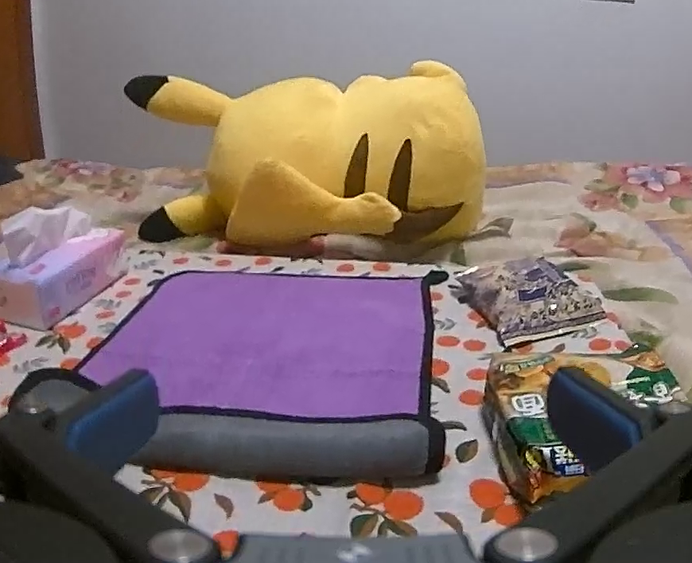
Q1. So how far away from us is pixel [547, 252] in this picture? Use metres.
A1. 0.747 metres.

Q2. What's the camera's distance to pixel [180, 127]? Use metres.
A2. 1.911 metres.

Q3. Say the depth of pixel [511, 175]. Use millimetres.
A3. 1026 millimetres.

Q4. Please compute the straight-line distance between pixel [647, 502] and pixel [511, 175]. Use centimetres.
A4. 101.7 centimetres.

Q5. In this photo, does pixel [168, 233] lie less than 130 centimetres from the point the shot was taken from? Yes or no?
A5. Yes.

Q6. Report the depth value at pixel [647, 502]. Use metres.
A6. 0.068 metres.

